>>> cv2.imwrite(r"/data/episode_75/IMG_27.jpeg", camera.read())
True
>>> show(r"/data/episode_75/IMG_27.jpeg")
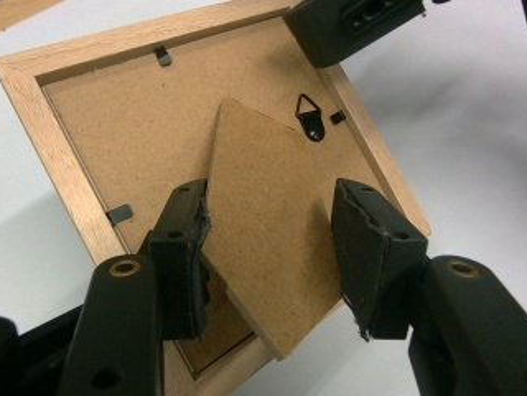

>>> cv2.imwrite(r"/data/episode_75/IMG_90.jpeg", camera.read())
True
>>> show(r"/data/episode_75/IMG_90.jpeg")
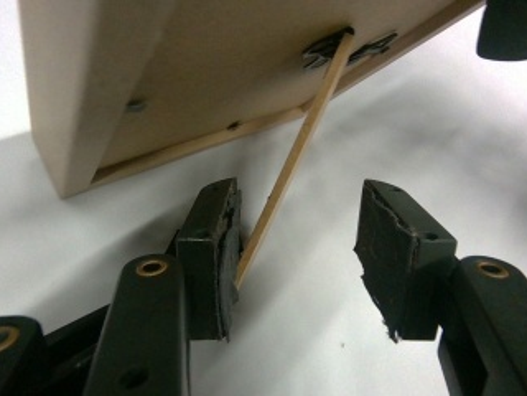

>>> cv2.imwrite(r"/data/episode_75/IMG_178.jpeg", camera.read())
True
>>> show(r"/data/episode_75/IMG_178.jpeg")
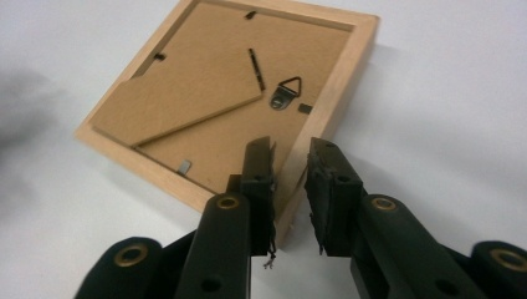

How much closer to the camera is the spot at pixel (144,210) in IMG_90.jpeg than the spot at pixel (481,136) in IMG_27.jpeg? 7.9 centimeters
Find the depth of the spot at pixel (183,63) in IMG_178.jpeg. approximately 14.9 centimeters
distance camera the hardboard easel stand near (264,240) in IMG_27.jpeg approximately 9.1 centimeters
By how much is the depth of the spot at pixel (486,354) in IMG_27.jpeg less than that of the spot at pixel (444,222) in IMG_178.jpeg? 6.4 centimeters
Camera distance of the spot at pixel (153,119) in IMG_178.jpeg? approximately 12.6 centimeters
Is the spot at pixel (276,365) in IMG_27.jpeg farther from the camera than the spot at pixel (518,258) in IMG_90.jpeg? no
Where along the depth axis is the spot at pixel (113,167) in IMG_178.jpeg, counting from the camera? approximately 16.6 centimeters
